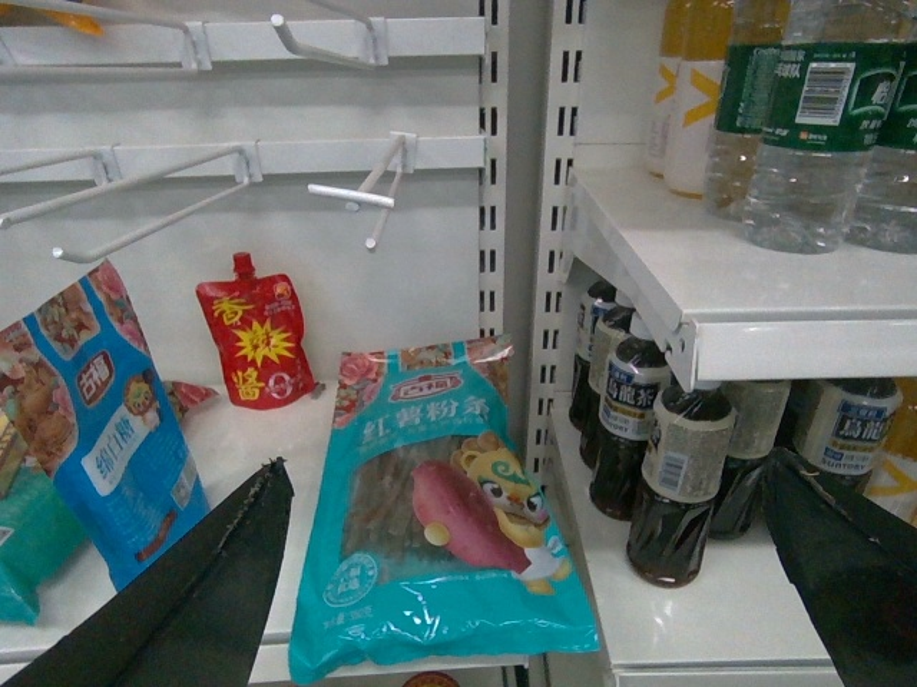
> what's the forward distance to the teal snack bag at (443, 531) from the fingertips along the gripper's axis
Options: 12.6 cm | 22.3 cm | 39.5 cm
22.3 cm
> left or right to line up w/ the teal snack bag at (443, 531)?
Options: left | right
left
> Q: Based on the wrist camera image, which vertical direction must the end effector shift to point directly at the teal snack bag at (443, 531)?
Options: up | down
down
